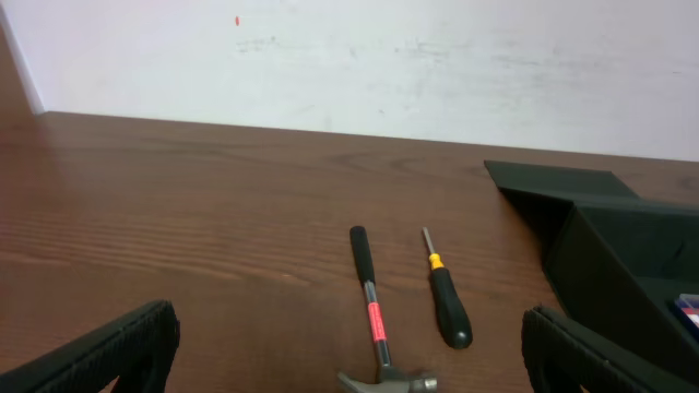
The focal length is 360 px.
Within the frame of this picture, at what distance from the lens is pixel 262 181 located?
47.1cm

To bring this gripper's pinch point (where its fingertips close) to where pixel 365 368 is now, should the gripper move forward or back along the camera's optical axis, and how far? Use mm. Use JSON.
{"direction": "forward", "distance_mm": 161}

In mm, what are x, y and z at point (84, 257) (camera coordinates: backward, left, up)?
(-335, 255, -57)

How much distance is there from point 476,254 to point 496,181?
6.65 inches

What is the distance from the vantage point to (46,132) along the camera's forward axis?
1.846ft

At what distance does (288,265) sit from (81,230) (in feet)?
0.74

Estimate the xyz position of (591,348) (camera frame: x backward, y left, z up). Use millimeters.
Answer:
(-69, -47, -30)

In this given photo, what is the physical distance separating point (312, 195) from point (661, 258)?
1.200ft

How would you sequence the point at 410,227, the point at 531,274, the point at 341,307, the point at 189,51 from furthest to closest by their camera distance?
the point at 189,51
the point at 410,227
the point at 531,274
the point at 341,307

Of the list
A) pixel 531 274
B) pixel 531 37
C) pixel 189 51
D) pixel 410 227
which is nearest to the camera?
pixel 531 274

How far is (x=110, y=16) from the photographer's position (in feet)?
1.76

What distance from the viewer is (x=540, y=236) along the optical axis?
1.317ft

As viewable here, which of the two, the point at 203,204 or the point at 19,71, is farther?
the point at 19,71

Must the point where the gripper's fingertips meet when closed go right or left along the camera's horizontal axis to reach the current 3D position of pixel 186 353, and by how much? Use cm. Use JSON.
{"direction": "left", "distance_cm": 12.1}

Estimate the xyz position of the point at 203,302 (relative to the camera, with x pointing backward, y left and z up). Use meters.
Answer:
(-0.298, 0.126, -0.090)

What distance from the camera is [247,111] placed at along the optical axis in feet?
1.96

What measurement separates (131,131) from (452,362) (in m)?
0.59

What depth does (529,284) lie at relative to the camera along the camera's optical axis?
13.27 inches

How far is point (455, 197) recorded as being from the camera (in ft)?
1.52

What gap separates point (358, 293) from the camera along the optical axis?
31.8 cm

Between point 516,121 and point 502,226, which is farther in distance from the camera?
point 516,121

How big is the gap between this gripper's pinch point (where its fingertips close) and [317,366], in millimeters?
186

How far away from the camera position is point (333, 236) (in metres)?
0.38

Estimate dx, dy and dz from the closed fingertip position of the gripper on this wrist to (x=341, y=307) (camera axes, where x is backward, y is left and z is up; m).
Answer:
(-0.207, 0.008, -0.060)

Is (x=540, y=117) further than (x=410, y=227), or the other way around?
(x=540, y=117)

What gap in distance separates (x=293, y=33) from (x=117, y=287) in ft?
1.34

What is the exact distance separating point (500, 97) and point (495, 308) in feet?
1.22
